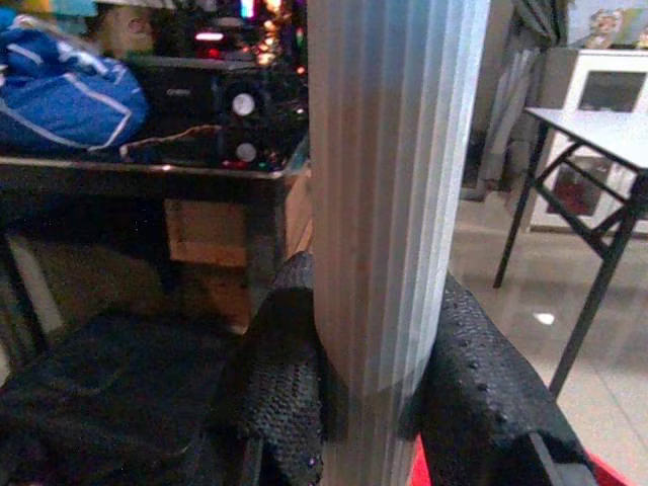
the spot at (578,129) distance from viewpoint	1.160 meters.
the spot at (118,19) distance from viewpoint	1.157 meters.
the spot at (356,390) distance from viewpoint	0.067 meters.
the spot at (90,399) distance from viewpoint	0.876 meters.
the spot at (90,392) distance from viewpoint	0.888 meters.
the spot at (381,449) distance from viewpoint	0.077 meters.
